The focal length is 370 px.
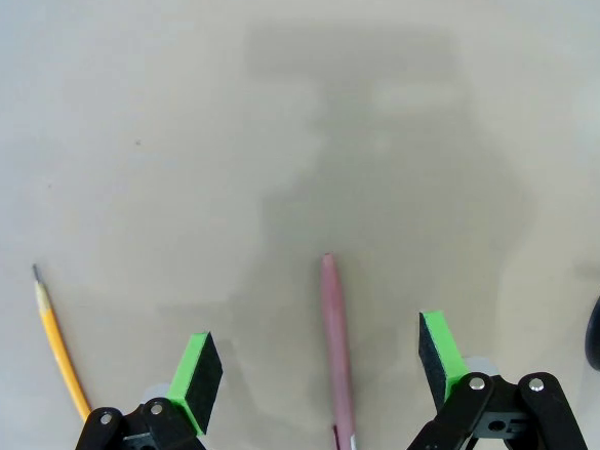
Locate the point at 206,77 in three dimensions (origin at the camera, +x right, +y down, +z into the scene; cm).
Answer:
(-3.7, -5.8, 13.6)

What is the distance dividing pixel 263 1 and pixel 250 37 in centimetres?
1.6

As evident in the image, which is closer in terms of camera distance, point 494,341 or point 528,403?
point 528,403

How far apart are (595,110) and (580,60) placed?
2.3 cm

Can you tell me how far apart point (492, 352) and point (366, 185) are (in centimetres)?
10.5

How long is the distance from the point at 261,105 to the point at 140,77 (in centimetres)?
5.4

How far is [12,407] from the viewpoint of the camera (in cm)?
21.0

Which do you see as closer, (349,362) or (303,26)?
(303,26)

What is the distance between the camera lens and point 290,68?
0.435ft

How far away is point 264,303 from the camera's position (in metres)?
0.160

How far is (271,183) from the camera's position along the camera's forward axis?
14.5 cm

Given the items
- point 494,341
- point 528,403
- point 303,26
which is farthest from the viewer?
point 494,341

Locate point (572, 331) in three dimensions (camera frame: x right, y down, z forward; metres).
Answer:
(0.143, 0.056, 0.153)

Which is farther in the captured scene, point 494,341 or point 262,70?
point 494,341

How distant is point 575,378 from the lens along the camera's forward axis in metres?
0.161

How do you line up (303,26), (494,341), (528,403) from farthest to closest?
(494,341) → (303,26) → (528,403)

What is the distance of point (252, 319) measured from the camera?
163 millimetres

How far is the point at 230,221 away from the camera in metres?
0.151

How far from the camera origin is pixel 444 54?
12.6 centimetres

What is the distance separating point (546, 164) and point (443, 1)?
8.0 cm

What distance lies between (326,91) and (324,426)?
0.539ft

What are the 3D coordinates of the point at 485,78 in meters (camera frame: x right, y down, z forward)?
(0.073, -0.058, 0.127)

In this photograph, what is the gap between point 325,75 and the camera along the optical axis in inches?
5.21
